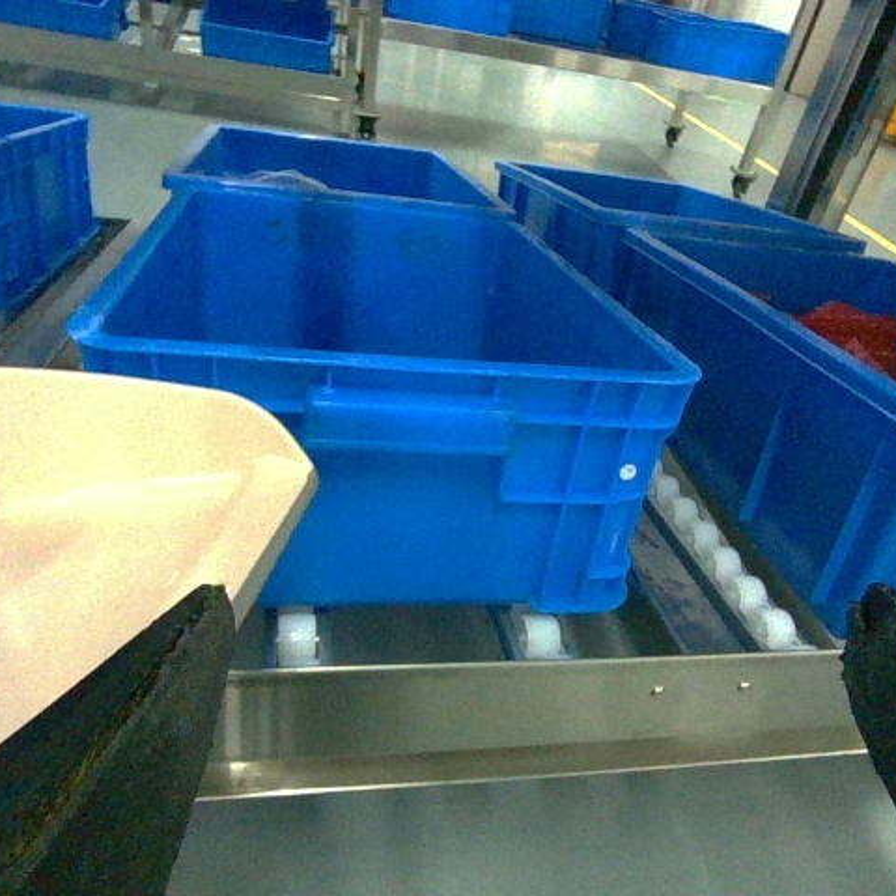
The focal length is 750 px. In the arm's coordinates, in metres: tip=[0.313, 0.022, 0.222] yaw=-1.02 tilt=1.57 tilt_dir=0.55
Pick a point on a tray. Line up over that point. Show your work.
Tray: pixel (68, 504)
Where the gripper would land: below the image
Error right in the image ≈ -0.139 m
Error up in the image ≈ 0.151 m
Image right, in the arm's axes = (cos(yaw), sin(yaw)) = (cos(-1.02), sin(-1.02)) = (0.523, -0.852)
Image up, in the arm's axes = (-sin(yaw), cos(yaw)) = (0.852, 0.523)
Move = error right × image right + error up × image up = -0.139 × (0.523, -0.852) + 0.151 × (0.852, 0.523) = (0.056, 0.197) m
Goal = tip + move = (0.313, 0.022) + (0.056, 0.197) = (0.369, 0.219) m
Distance to move = √(0.056² + 0.197²) = 0.205 m
Already lined up (within 0.02 m)? 0.205 ≥ 0.02, so no
